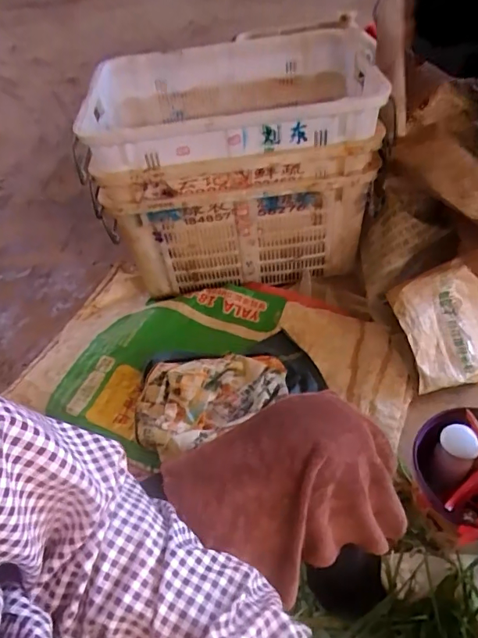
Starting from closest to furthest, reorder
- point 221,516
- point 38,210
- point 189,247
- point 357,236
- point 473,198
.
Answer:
point 221,516
point 473,198
point 189,247
point 357,236
point 38,210

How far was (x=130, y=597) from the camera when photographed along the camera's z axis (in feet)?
1.062

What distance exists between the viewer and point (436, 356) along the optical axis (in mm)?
1092

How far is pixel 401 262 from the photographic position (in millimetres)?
1238

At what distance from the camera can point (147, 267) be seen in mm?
1253

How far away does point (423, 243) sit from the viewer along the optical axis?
4.062 feet

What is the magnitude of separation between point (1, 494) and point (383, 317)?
3.650 feet

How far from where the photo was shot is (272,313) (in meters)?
1.265

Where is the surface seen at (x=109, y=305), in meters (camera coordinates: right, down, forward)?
(-0.354, -0.037, 1.297)

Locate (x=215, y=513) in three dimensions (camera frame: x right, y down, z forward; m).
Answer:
(-0.023, 0.186, 0.453)

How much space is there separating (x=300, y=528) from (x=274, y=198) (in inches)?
31.78

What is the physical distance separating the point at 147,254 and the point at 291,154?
16.95 inches

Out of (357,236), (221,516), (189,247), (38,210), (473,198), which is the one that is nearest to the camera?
(221,516)

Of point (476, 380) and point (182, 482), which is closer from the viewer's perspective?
point (182, 482)

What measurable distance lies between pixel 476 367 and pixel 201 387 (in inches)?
24.41

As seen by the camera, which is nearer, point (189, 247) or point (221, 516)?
point (221, 516)

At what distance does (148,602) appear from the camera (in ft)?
1.063

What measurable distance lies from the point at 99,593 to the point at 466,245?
3.939 feet

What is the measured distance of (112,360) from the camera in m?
1.126

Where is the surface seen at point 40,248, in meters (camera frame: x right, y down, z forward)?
(-0.637, -0.226, 1.516)

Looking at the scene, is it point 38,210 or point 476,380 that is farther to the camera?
point 38,210

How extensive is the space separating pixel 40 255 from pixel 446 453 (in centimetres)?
127.6

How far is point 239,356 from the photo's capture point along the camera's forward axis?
3.509 feet
